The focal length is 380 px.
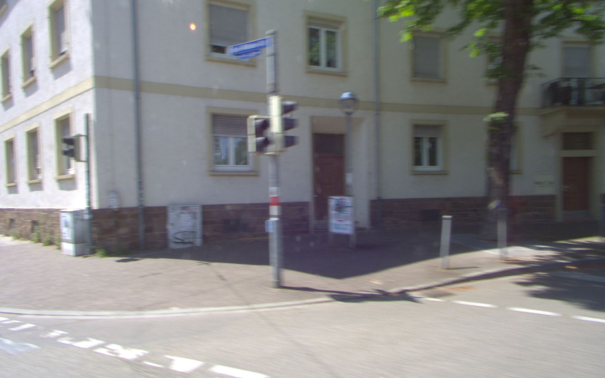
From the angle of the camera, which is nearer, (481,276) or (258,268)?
(481,276)

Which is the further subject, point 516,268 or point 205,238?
point 205,238

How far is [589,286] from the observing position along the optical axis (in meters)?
6.26

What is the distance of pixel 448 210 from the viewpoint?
13394 millimetres

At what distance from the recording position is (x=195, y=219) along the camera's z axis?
9.73 meters

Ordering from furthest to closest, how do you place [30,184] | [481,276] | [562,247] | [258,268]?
[30,184]
[562,247]
[258,268]
[481,276]

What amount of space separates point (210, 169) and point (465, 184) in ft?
29.1

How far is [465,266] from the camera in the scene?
760 centimetres

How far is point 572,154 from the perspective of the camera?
1451cm

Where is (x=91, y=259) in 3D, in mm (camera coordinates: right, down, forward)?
(-4837, 1539, 8470)

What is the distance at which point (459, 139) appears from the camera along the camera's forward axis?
13.6 metres

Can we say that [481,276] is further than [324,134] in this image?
No

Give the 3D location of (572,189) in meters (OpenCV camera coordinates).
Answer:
(10.15, 0.03, 14.82)

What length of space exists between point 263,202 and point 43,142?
6.96m

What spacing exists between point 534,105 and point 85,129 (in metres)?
14.7

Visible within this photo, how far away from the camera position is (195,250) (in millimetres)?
9194

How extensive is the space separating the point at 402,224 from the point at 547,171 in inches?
239

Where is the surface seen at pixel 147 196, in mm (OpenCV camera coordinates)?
(-3940, 195, 9498)

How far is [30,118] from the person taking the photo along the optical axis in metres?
12.1

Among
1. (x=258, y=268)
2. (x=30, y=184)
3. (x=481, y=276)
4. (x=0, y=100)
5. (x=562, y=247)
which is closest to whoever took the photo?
(x=481, y=276)

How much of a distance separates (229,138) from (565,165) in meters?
12.6

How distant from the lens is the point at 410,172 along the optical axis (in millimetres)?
13020

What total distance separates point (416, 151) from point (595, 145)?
636 cm
